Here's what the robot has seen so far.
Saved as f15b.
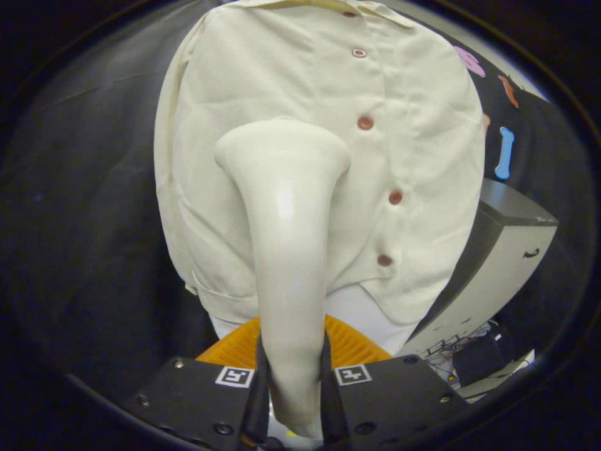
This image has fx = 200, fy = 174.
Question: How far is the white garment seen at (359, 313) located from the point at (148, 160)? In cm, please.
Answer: About 43.8 centimeters.

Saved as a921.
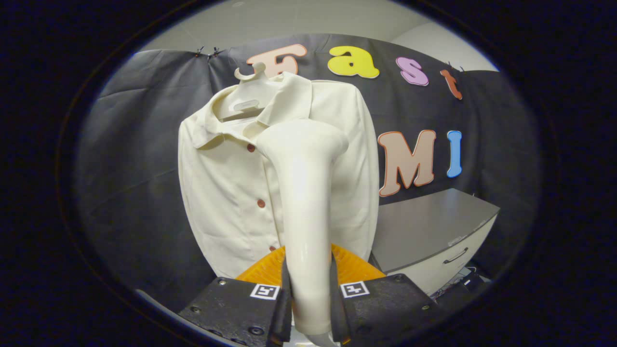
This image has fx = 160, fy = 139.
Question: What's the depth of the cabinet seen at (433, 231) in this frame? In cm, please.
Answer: About 30.5 centimeters.

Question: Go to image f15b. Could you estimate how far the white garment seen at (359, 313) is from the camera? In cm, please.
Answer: About 24.2 centimeters.

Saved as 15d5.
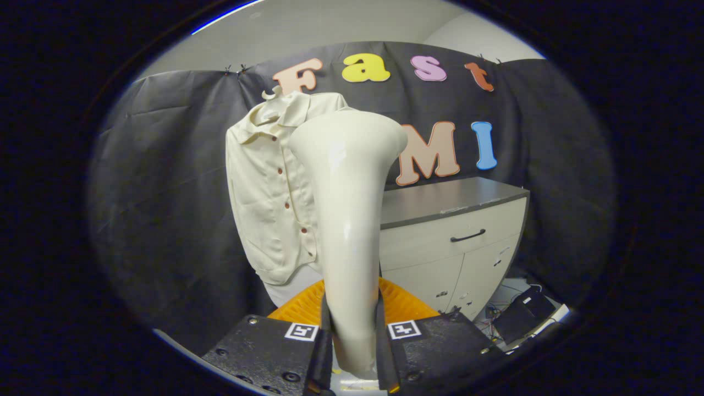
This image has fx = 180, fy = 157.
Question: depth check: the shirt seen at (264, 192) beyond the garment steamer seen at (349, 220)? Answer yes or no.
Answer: Yes.

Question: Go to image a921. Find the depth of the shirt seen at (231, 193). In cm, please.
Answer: About 24.8 centimeters.

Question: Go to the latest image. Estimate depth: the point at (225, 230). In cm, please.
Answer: About 56.3 centimeters.

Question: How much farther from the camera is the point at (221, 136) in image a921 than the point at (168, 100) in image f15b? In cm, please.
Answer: 7.8 centimeters.

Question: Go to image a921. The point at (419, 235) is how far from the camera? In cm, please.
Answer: About 31.0 centimeters.

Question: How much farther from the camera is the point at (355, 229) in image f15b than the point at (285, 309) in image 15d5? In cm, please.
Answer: 11.0 centimeters.

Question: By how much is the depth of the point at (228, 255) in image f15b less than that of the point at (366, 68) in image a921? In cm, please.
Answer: 29.1 centimeters.

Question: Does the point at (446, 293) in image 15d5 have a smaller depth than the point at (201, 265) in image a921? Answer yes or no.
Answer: No.

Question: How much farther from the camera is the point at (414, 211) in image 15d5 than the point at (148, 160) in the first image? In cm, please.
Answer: 17.2 centimeters.

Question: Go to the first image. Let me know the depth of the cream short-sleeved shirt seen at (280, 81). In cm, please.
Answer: About 14.0 centimeters.

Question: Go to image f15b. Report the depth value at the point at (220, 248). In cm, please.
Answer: About 20.3 centimeters.

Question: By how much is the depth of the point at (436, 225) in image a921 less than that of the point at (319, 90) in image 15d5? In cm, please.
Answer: 34.8 centimeters.

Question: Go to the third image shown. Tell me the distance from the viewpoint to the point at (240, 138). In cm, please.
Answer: About 41.4 centimeters.

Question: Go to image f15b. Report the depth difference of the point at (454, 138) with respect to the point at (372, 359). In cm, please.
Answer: About 8.2 centimeters.

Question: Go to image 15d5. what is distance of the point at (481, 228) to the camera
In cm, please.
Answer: About 41.3 centimeters.

